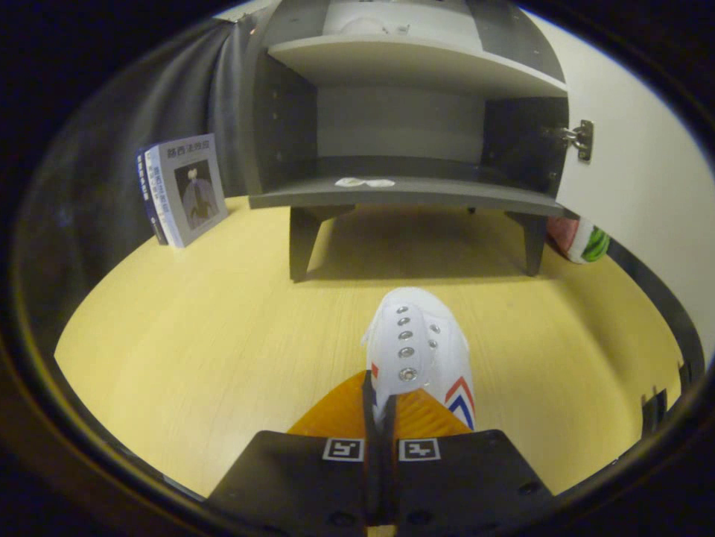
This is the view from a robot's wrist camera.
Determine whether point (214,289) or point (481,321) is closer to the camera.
Point (481,321).
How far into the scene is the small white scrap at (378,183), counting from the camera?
It's about 22.0cm away.
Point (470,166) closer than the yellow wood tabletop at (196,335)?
nope
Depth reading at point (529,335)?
19.7cm, roughly.
